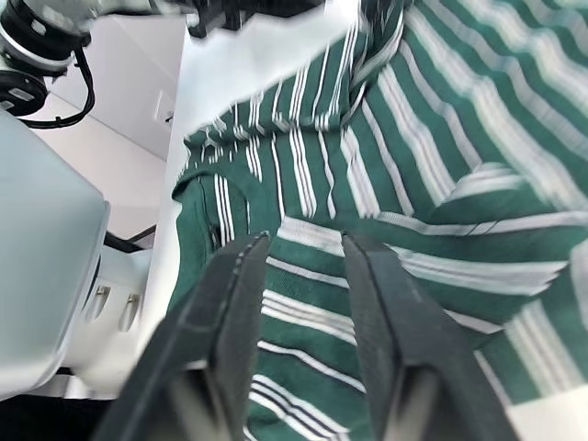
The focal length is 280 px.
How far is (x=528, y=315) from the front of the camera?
0.346 ft

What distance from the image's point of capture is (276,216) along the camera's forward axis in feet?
0.655

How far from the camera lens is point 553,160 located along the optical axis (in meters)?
0.122

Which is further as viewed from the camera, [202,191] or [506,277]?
[202,191]

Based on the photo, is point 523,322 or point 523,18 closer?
point 523,322

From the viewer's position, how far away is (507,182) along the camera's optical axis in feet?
0.400

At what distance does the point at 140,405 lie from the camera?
0.152ft

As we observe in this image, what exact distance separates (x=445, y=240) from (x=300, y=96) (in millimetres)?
168

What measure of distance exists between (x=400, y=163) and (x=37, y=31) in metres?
0.317

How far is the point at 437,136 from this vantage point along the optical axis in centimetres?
15.6

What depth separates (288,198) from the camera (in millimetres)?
199

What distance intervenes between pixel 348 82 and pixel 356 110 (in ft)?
0.075

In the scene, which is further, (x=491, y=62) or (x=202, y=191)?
(x=202, y=191)

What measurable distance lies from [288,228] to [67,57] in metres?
0.281

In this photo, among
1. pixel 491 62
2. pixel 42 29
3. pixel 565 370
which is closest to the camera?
pixel 565 370

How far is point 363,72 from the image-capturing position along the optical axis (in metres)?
0.205

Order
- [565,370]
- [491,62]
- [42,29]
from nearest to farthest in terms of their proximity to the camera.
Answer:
[565,370] < [491,62] < [42,29]

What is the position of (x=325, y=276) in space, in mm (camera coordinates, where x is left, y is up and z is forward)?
(-17, -23, 156)

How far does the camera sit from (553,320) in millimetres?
102

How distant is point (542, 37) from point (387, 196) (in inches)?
4.51

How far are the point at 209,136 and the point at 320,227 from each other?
6.95 inches

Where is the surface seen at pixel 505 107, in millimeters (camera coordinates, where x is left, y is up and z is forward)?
(-106, 64, 141)

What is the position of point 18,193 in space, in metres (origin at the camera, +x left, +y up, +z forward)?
(0.180, 0.027, 0.179)
